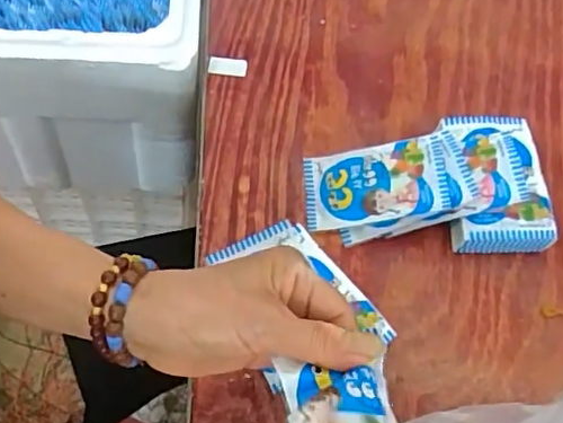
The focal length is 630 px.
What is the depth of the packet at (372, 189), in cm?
48.4
